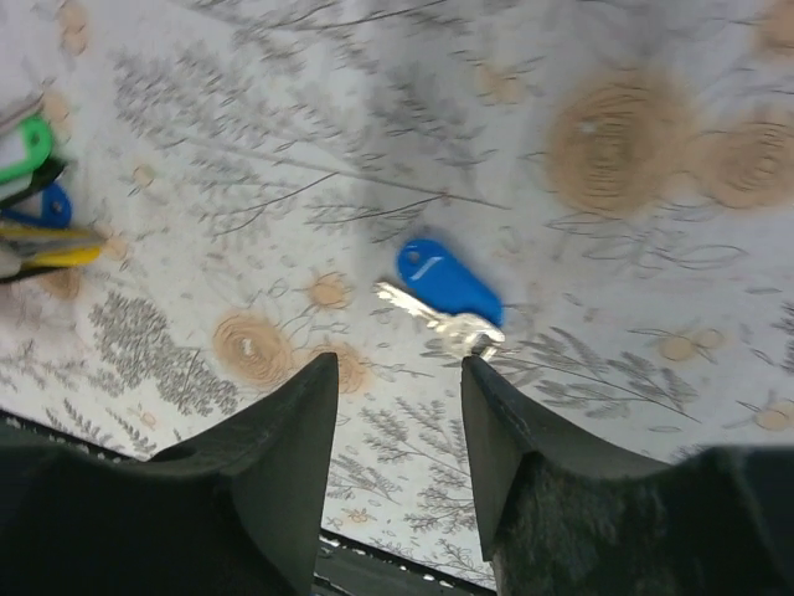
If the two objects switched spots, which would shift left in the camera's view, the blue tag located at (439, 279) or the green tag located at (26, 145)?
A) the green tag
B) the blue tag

B) the blue tag

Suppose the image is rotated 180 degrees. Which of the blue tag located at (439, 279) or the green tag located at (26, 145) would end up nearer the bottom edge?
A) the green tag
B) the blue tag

A) the green tag

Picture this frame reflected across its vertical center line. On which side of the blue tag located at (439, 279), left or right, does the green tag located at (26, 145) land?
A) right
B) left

A) right

